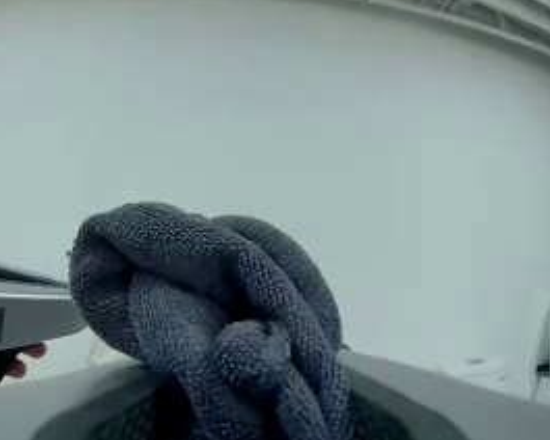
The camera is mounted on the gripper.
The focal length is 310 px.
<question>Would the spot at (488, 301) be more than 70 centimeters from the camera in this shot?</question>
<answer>yep</answer>
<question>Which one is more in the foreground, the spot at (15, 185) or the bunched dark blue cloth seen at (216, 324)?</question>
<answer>the bunched dark blue cloth seen at (216, 324)</answer>
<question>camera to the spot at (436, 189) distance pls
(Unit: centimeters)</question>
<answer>~139 centimeters</answer>
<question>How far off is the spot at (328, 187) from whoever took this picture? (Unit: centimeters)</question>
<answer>~129 centimeters</answer>
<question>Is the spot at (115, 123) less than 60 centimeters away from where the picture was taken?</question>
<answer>nope</answer>
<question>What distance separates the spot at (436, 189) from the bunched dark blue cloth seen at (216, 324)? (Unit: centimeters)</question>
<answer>~153 centimeters</answer>
